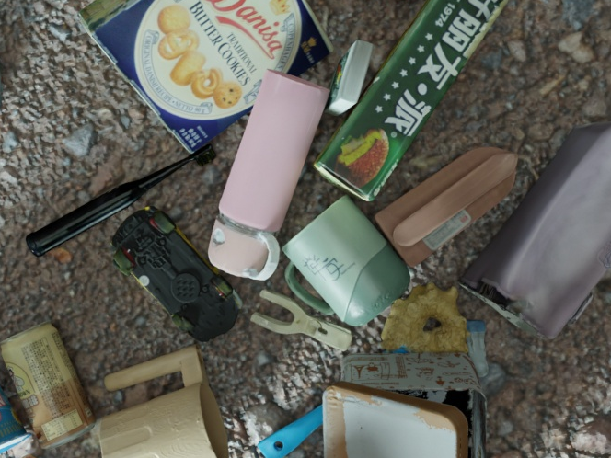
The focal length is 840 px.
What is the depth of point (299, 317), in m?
0.829
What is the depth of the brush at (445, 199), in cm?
81.8
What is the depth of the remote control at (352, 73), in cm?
79.9
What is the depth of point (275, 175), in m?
0.779
